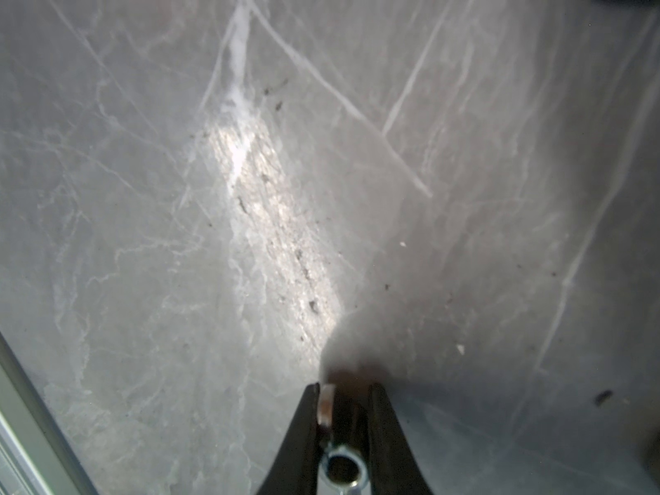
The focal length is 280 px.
Checking: how far is the spot at pixel (154, 67) from the small silver nut at (343, 469) in inches? Leave out the unit.
5.1

From the camera's point of view, is the small silver nut at (343, 469) or the spot at pixel (20, 126) farther away?
spot at pixel (20, 126)

The spot at pixel (20, 126) from the spot at pixel (399, 416), distance in inches? Leave out the unit.
6.7

Find the distance between the spot at pixel (399, 416) and the camera. Report lengths in inches. Leave out the unit.
3.8

